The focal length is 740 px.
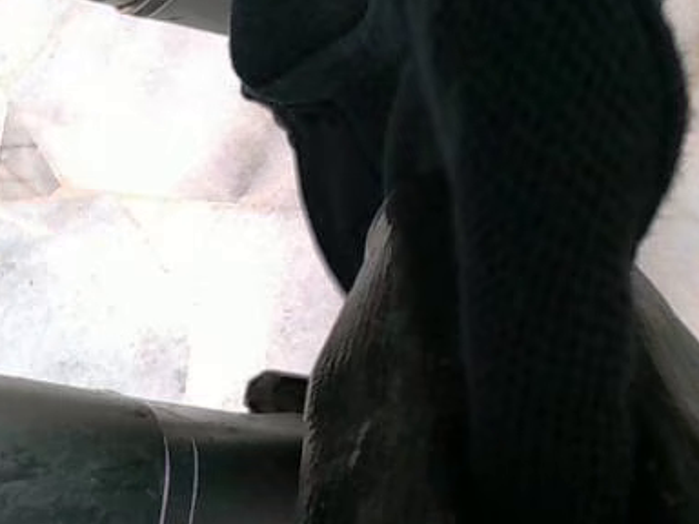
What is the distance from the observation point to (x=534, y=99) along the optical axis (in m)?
0.074

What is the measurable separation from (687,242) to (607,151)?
73.7 cm

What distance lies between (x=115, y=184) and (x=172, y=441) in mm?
665

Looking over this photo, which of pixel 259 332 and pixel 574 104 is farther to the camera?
pixel 259 332

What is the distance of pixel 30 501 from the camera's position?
0.739ft

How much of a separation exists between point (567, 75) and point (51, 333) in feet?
2.942

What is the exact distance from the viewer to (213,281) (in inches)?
32.57

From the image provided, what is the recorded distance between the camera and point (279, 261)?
0.807 meters

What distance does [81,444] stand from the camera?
9.66 inches

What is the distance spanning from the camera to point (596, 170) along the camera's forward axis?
7.5cm

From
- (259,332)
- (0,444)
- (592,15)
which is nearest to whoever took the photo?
(592,15)

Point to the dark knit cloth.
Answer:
(525, 175)

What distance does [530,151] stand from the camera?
76 millimetres

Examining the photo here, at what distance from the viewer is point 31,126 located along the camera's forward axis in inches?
36.57

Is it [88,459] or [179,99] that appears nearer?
[88,459]

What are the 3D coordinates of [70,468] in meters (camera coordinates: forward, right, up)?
(0.237, -0.087, -0.064)

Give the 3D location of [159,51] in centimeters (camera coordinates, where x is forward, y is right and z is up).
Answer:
(88.4, -22.5, 25.1)
